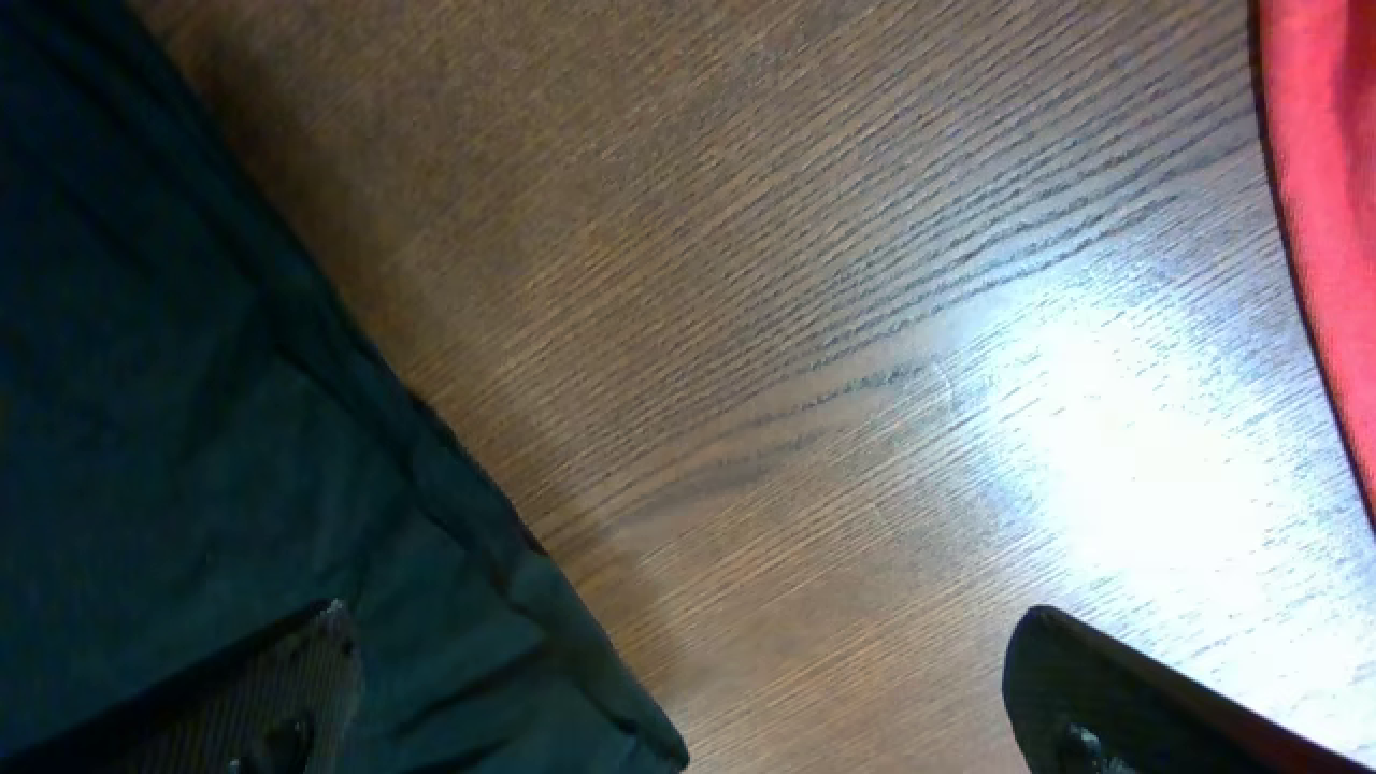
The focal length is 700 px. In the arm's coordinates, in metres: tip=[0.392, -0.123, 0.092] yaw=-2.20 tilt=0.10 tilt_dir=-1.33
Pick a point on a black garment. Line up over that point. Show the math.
Black garment: at (237, 482)
Going straight down, the gripper lands at: (659, 383)
Gap right in the picture ~ -0.114 m
Gap up in the picture ~ -0.024 m
Picture right, in the arm's axes = (cos(yaw), sin(yaw)) = (cos(-2.20), sin(-2.20)) = (-0.589, -0.808)
Picture up, in the arm's axes = (-sin(yaw), cos(yaw)) = (0.808, -0.589)
Move = gap right * picture right + gap up * picture up = -0.114 * (-0.589, -0.808) + (-0.024) * (0.808, -0.589) = (0.048, 0.106) m
Goal = tip + move = (0.392, -0.123) + (0.048, 0.106) = (0.440, -0.017) m
Length of the move = sqrt(0.048**2 + 0.106**2) = 0.116 m
Lined up to begin with (within 0.02 m)? 0.116 >= 0.02, so no
